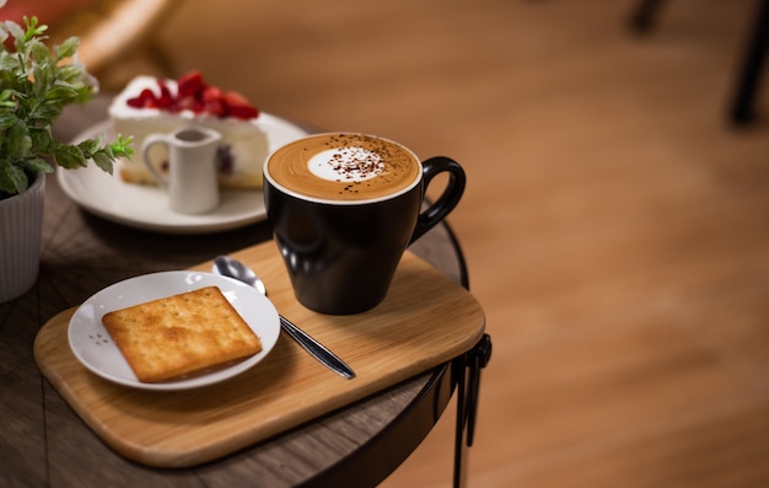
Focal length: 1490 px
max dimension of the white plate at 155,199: 17.4 centimetres.
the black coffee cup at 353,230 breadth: 10.2 centimetres.
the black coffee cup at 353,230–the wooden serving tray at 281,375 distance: 9.3 centimetres.
